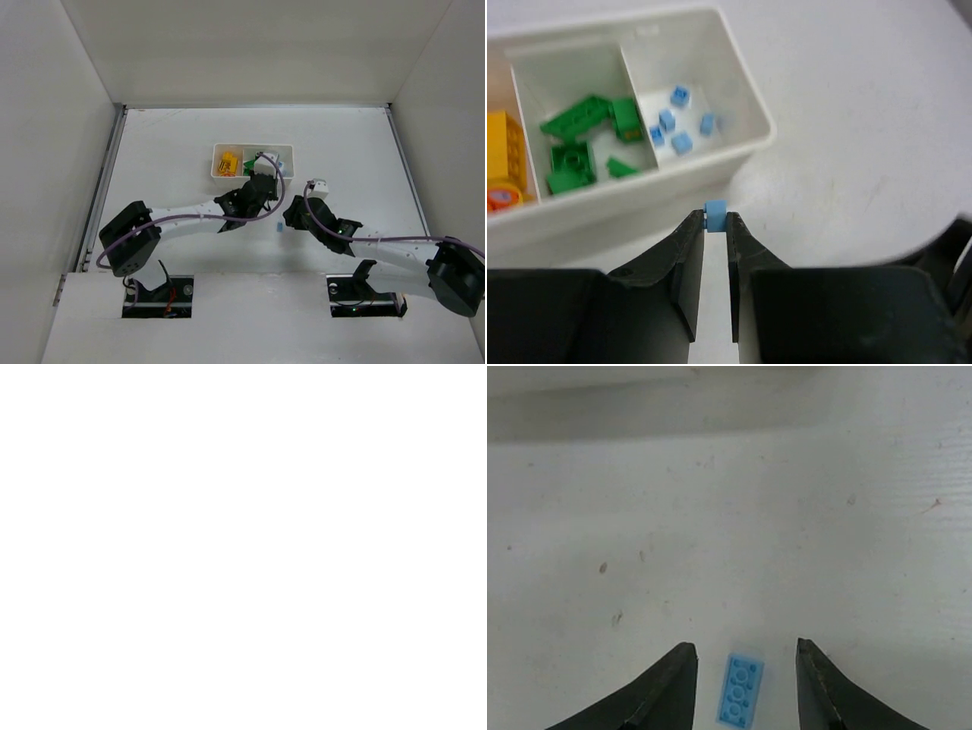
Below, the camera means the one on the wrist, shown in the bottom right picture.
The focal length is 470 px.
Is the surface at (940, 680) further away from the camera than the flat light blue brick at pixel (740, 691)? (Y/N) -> N.
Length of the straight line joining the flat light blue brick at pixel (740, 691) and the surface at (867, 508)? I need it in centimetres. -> About 9.4 centimetres.
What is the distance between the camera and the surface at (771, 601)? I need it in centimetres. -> About 20.2 centimetres.
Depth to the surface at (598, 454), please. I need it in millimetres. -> About 252 millimetres.
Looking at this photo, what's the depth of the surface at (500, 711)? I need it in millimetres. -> About 272 millimetres.
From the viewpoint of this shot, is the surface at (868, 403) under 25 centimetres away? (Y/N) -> Y.
